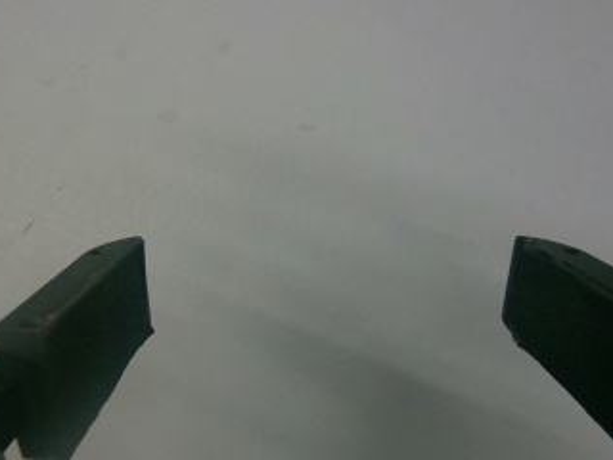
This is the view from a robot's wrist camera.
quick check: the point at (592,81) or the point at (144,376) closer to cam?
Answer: point at (144,376)
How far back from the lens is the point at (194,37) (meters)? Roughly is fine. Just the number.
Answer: 0.19
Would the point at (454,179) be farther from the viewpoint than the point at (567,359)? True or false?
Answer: True
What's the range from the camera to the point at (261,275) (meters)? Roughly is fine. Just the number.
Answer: 0.14
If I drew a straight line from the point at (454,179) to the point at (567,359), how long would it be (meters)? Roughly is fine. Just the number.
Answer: 0.08
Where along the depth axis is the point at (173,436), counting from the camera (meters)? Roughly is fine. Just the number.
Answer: 0.12
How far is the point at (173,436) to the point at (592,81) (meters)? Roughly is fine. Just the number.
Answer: 0.20
